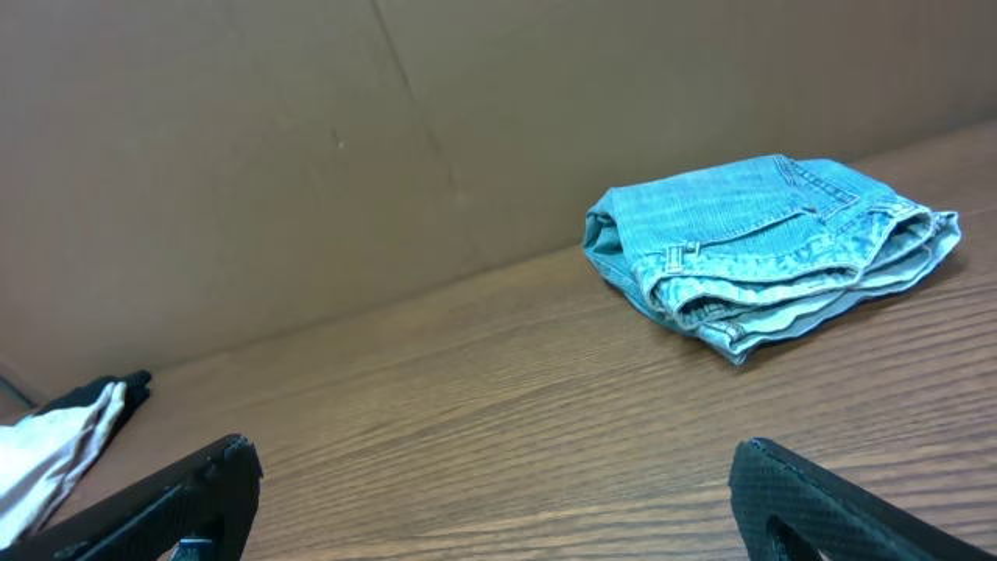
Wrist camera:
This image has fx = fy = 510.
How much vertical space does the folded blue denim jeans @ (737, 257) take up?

around 66 millimeters

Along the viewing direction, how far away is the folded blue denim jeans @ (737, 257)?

around 390 millimeters

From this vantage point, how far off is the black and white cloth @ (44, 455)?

around 572 millimeters

